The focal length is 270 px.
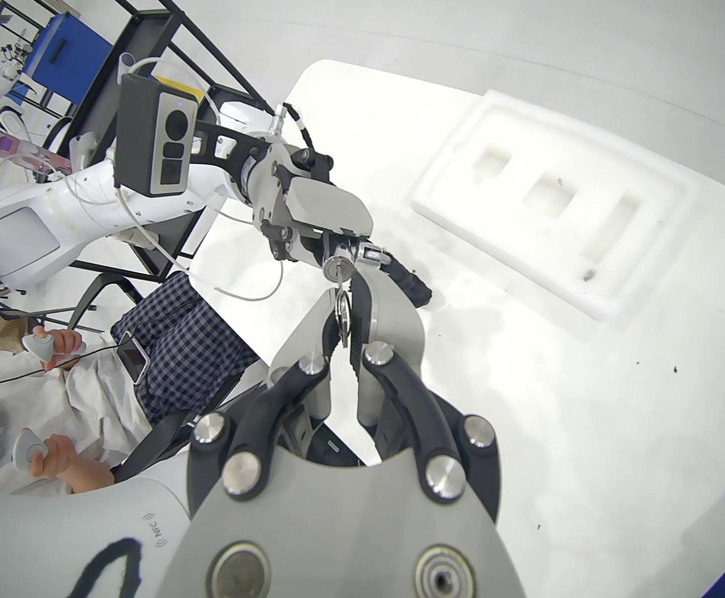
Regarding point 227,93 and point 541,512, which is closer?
point 541,512

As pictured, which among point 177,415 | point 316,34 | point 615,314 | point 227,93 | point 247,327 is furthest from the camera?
point 316,34

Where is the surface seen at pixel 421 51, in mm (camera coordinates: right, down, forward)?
(320, -1098, 1191)

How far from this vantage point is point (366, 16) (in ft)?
4.44

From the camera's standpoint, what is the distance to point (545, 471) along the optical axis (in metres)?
0.32

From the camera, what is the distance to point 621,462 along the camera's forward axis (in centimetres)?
29.1

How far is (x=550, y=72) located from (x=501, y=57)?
0.21 metres

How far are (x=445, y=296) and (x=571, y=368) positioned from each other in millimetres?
185

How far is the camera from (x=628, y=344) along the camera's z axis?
0.31m

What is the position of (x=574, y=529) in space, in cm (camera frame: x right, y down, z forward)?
(27.4, 29.9, 29.7)

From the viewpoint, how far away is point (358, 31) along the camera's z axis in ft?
4.45

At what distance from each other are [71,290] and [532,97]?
3241 mm

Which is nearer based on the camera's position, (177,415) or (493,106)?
(493,106)

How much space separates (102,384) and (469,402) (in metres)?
0.86

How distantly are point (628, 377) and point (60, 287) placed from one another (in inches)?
133.95

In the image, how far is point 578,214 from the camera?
1.069 feet

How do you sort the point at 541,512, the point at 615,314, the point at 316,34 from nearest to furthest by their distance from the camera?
the point at 615,314
the point at 541,512
the point at 316,34

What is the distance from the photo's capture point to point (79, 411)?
0.63m

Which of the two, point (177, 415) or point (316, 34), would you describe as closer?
point (177, 415)

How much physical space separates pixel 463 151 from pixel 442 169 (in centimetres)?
4.1

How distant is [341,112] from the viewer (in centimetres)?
53.6

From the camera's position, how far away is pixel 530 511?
1.049ft

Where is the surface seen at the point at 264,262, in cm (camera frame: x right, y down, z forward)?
(-18.4, -5.3, 56.2)
